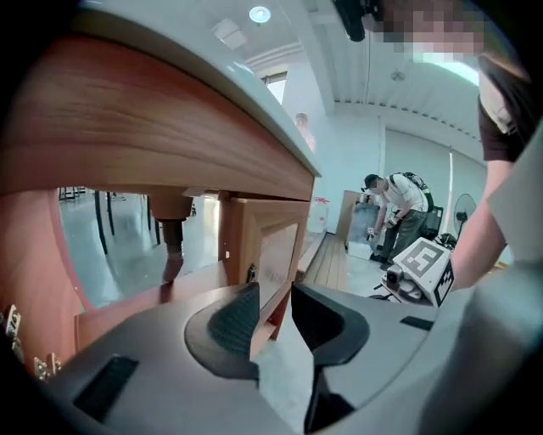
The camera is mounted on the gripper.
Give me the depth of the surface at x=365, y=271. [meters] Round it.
1.28 meters.

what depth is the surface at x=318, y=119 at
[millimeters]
2367 millimeters.

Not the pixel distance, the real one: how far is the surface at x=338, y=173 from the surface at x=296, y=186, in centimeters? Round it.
262 centimeters.

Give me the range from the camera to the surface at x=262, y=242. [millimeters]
176 millimeters.

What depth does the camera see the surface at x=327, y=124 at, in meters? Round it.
2.30 meters.

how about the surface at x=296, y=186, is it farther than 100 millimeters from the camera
Yep.

